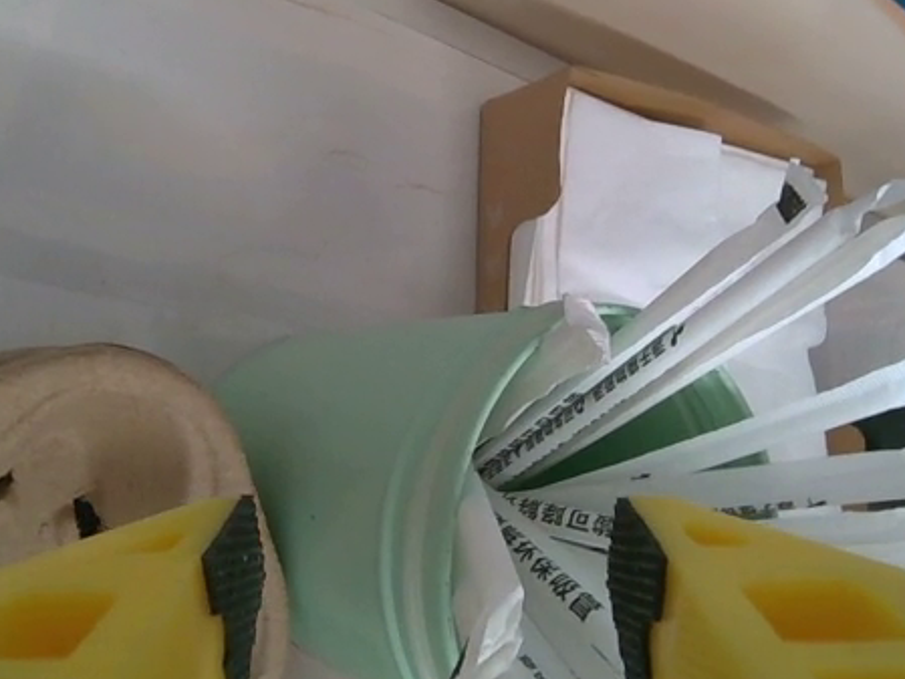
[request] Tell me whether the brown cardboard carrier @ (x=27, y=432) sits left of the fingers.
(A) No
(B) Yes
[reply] B
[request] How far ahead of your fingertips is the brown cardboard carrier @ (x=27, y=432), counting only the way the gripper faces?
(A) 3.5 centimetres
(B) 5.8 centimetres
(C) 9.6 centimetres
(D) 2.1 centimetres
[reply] B
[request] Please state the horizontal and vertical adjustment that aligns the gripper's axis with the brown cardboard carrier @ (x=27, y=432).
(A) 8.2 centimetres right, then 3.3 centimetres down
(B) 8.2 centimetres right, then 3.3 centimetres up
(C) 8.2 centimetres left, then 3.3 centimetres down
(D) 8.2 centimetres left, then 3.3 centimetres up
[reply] C
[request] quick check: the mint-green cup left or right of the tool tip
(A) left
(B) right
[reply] A
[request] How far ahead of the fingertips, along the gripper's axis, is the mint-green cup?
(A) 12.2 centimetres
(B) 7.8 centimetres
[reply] B
